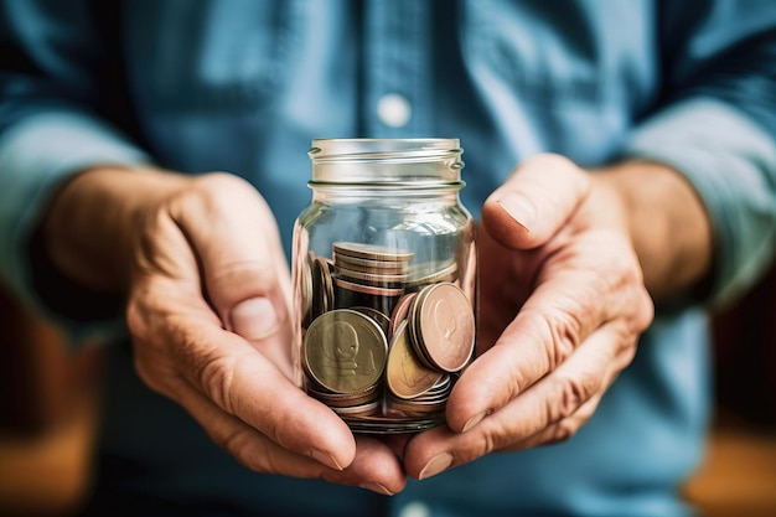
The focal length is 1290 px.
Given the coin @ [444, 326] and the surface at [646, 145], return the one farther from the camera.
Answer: surface at [646, 145]
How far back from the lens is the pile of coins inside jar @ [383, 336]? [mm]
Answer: 464
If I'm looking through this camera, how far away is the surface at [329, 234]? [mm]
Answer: 497
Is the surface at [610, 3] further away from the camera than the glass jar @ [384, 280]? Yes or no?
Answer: yes
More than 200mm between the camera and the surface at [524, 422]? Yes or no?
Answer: yes
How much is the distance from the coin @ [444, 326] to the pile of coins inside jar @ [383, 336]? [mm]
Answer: 23
